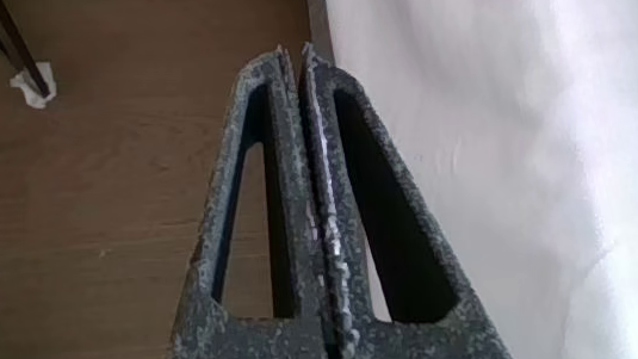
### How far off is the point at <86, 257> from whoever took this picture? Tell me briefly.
0.783 m or so.

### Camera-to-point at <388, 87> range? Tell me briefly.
0.329 m, roughly.

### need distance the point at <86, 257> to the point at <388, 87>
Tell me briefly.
Close to 0.541 m.

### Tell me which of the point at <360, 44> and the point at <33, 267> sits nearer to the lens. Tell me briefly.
The point at <360, 44> sits closer.

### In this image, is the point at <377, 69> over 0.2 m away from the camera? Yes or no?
yes

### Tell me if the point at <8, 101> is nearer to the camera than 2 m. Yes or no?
yes

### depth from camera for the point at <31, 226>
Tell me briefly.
Roughly 0.783 m.

